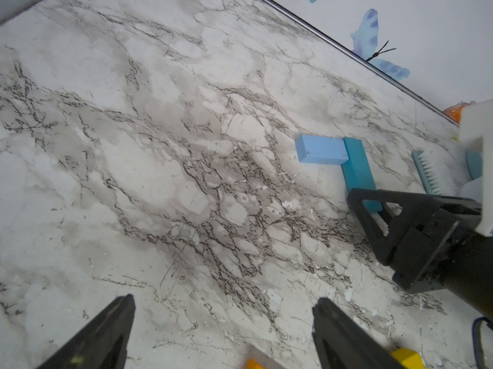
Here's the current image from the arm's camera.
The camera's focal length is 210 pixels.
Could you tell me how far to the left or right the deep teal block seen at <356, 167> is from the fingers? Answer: 16.3 centimeters to the right
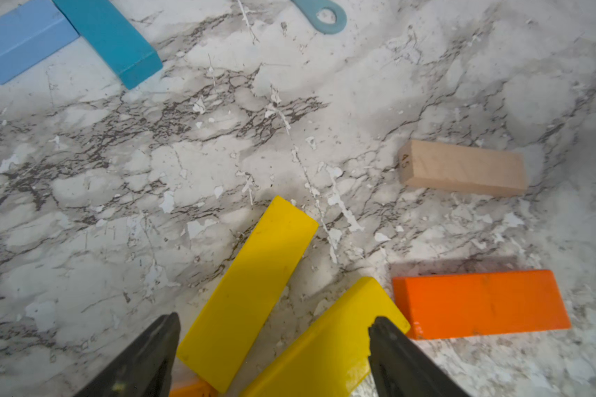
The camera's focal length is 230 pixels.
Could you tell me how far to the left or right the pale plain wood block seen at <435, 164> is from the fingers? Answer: 10.6 centimeters to the right
